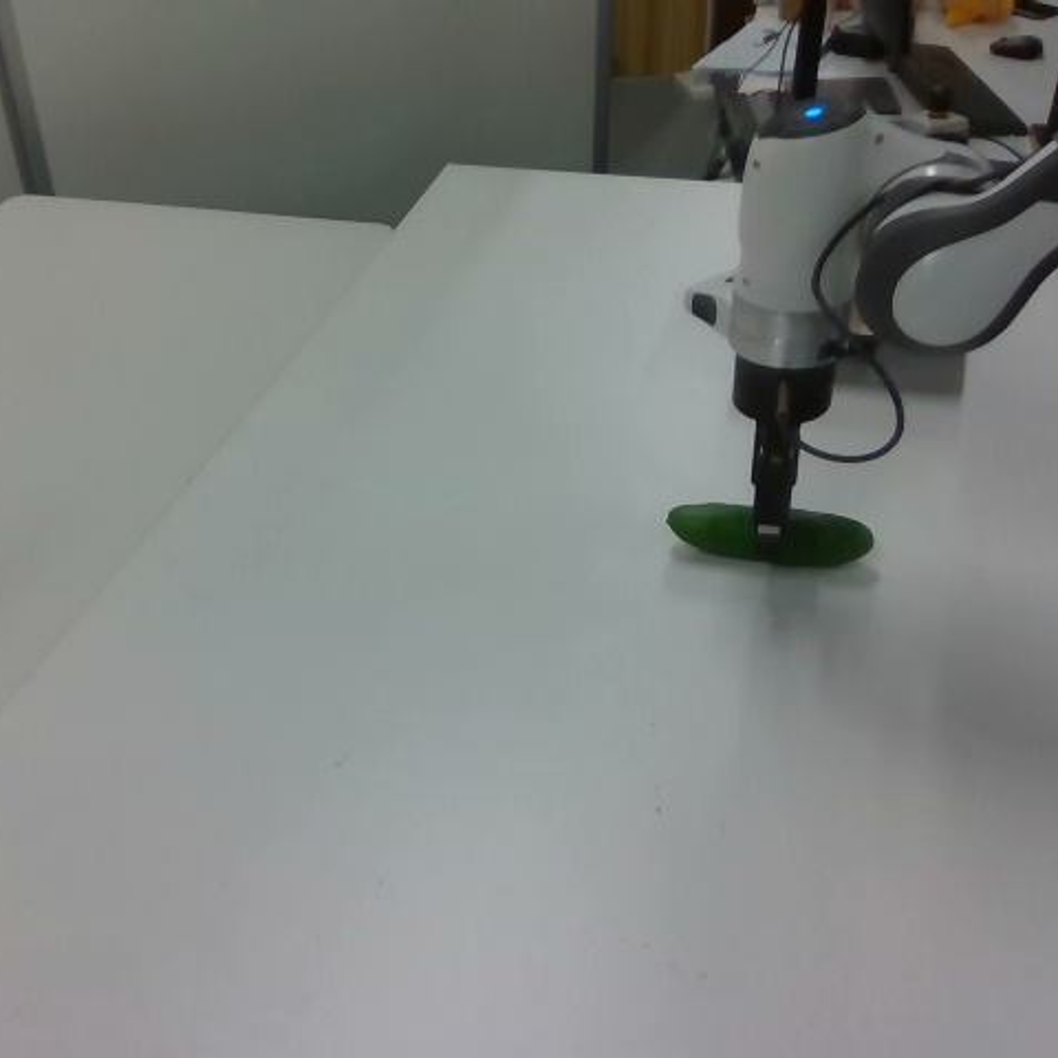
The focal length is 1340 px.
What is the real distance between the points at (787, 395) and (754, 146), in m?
0.190
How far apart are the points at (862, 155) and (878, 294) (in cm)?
10.8
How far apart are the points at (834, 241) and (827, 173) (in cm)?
5.1
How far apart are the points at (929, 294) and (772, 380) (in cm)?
17.7
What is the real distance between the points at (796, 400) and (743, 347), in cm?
5.8
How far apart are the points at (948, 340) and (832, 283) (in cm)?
11.8
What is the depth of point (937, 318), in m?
0.853
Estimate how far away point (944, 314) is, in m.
0.850
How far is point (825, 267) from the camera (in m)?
0.949
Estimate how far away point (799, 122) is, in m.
0.917
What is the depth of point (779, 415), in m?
1.027
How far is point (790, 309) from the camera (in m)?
0.971
